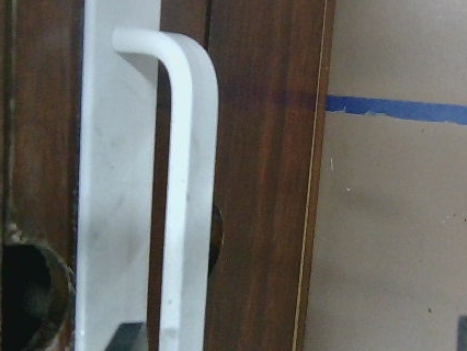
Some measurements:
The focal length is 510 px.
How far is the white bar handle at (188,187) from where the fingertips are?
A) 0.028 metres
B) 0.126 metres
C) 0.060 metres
C)

